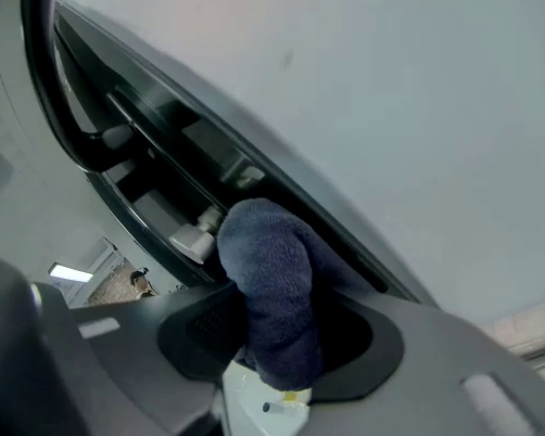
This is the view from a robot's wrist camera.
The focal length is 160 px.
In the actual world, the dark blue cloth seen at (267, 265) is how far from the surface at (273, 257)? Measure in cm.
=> 0.5
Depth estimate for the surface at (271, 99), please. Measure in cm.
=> 6.1
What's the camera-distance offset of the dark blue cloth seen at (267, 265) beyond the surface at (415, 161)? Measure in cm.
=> 3.3
